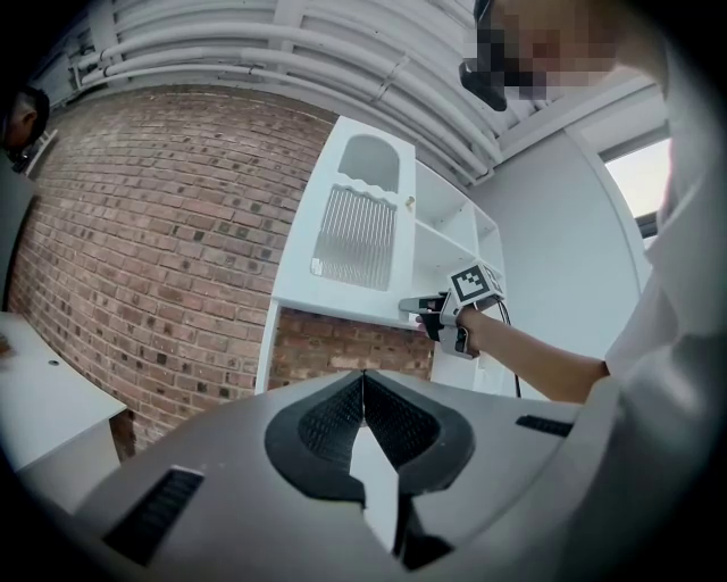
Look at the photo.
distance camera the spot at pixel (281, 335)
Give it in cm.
56.9 cm
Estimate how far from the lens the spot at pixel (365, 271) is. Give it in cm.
39.1 cm
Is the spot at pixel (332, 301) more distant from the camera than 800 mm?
No
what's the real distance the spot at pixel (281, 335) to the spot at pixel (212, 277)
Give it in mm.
324 mm
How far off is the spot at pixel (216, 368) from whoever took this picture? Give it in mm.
455 mm
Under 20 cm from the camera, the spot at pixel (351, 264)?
No
